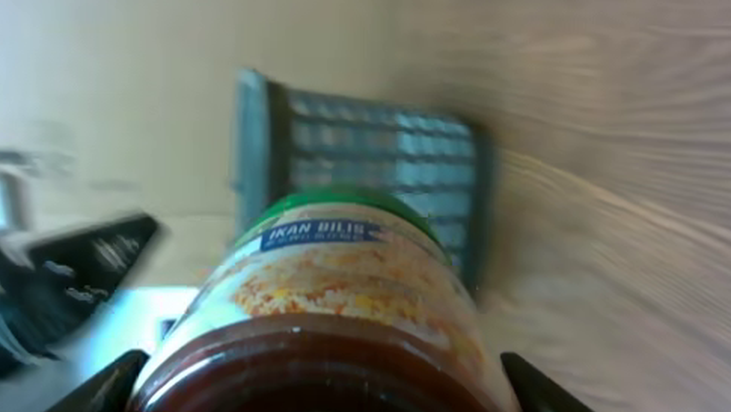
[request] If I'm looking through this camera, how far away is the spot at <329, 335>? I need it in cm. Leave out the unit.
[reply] 6.9
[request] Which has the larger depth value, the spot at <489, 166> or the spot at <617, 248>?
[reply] spot at <489, 166>
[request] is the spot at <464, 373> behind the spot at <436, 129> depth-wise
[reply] no
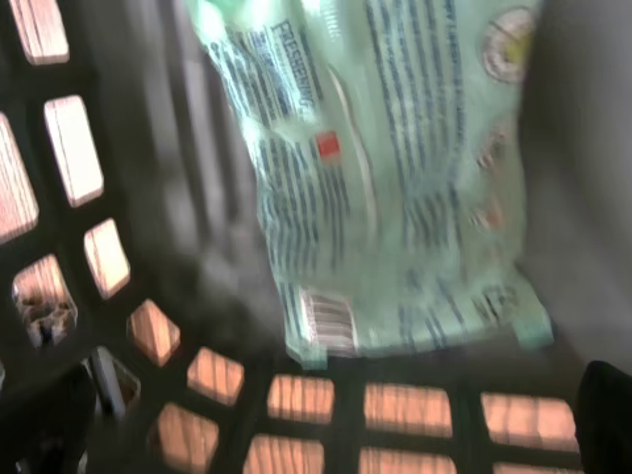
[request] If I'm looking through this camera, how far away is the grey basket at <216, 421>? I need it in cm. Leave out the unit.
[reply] 12.7
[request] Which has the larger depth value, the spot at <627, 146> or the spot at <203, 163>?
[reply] spot at <203, 163>
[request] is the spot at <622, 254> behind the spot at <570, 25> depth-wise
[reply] yes
